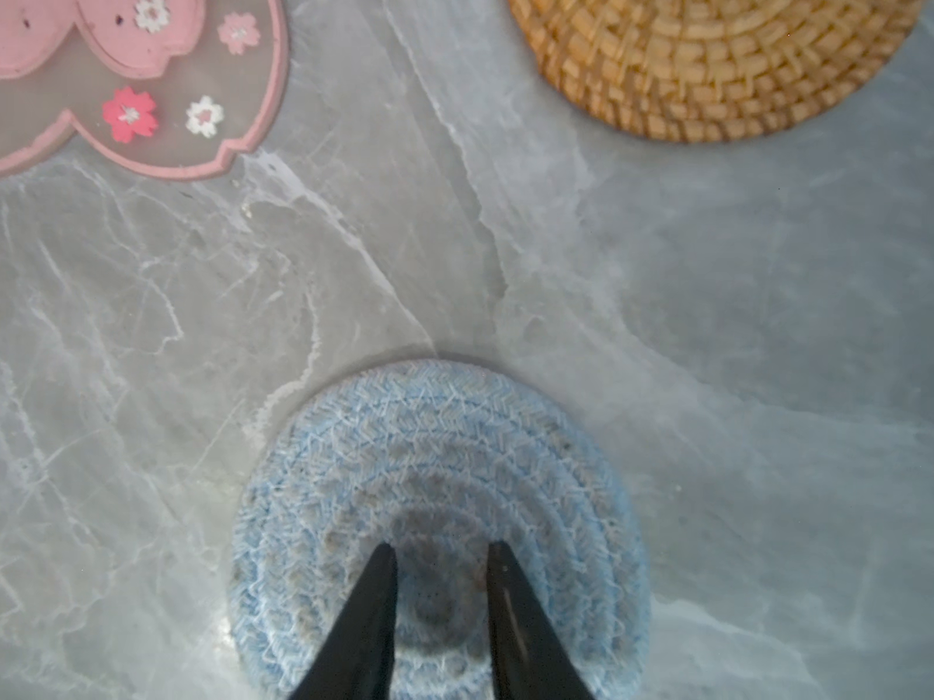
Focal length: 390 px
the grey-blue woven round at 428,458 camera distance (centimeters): 10
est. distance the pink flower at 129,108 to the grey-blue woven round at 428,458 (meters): 0.12
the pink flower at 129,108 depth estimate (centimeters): 11
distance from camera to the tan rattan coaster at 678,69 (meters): 0.10
